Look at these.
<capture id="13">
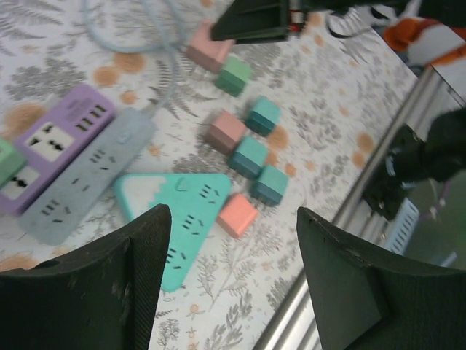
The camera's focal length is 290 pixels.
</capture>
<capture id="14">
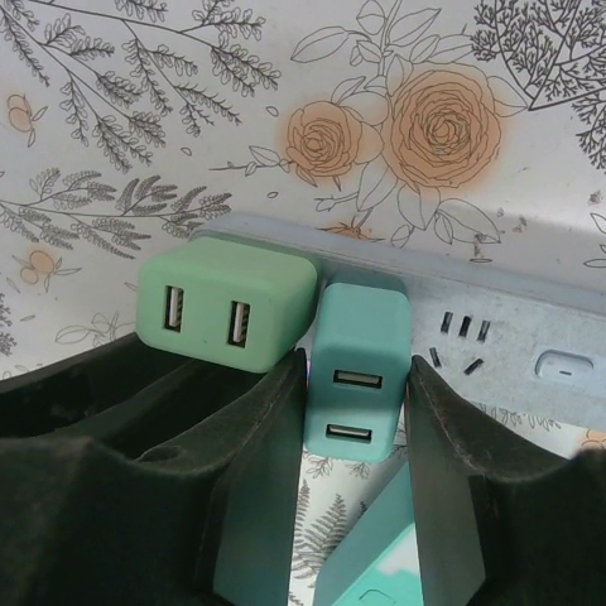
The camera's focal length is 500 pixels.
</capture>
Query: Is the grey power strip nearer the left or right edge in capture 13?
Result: Left.
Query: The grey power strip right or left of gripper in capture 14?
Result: Right.
